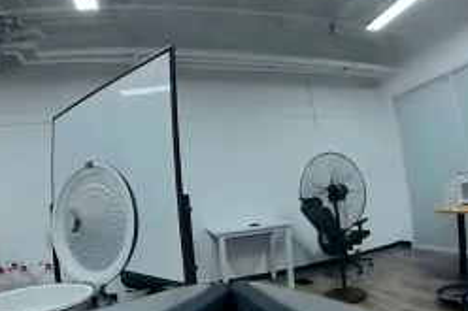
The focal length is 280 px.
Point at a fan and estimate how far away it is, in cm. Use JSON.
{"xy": [333, 178], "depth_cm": 260.3}
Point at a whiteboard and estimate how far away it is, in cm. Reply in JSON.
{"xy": [123, 123], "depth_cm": 117.2}
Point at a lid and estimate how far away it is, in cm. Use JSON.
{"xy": [95, 221], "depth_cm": 55.6}
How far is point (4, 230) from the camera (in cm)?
255.4
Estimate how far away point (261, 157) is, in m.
3.571
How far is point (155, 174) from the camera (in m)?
1.022
